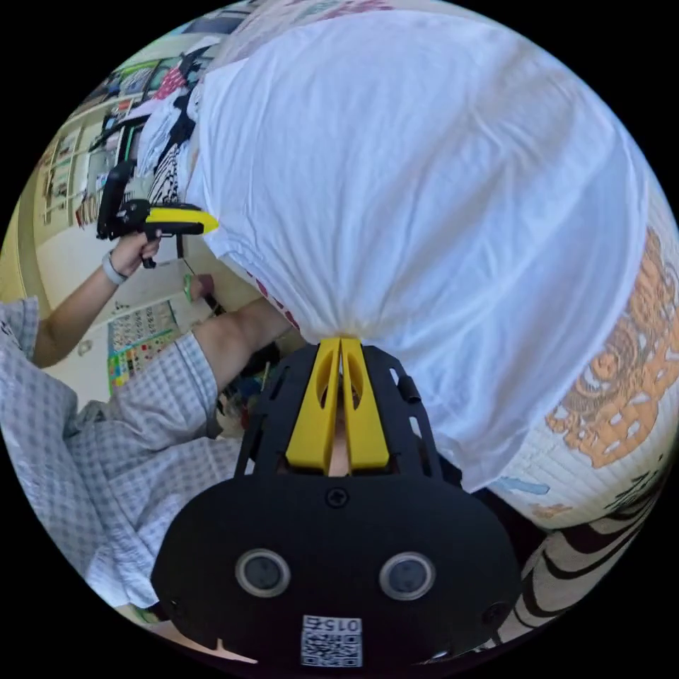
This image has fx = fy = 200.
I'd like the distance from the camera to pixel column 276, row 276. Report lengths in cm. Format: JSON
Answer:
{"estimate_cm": 18.3}
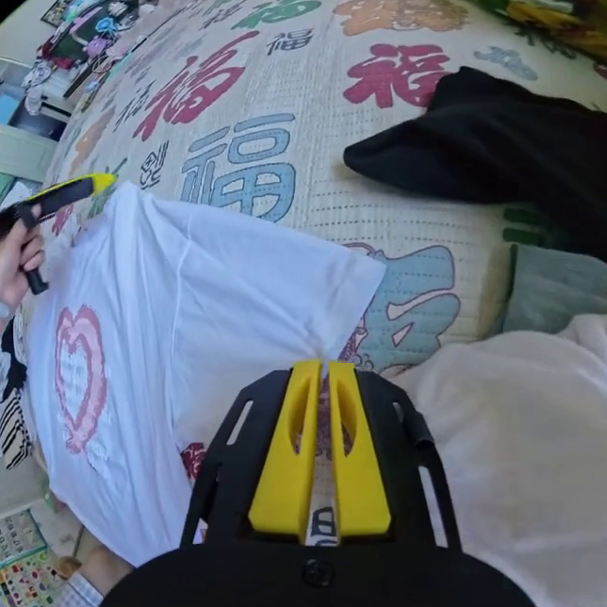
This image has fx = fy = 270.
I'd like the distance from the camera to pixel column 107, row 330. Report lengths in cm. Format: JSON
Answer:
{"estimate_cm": 26.6}
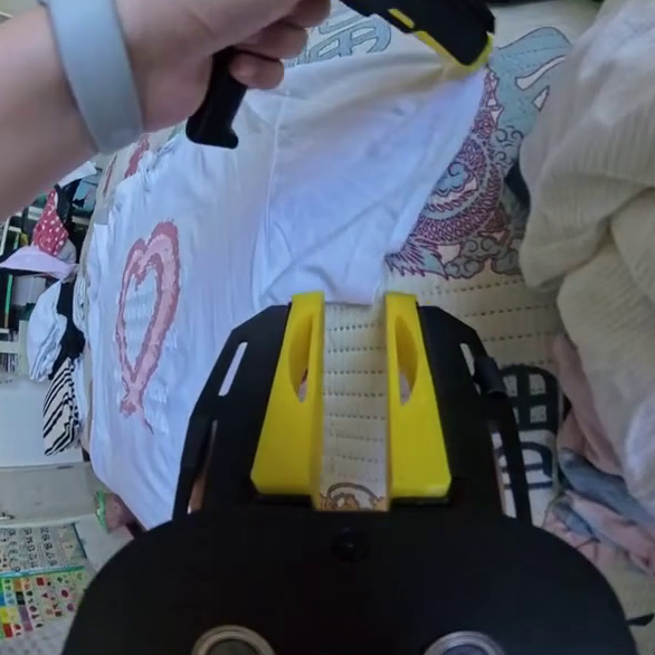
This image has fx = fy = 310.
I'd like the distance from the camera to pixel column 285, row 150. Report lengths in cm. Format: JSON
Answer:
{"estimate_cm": 21.3}
